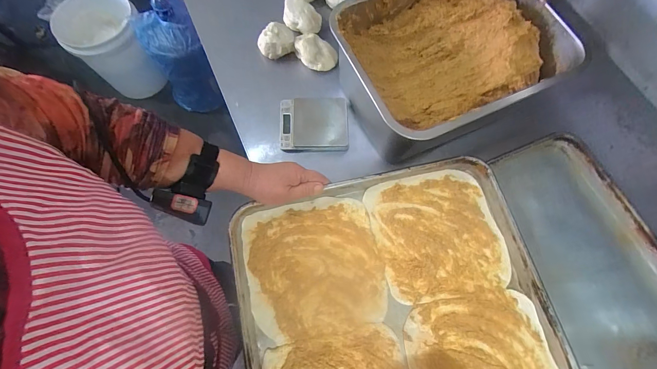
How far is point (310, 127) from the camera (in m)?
0.541
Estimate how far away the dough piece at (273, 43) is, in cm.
59.4
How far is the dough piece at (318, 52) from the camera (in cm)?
59.5
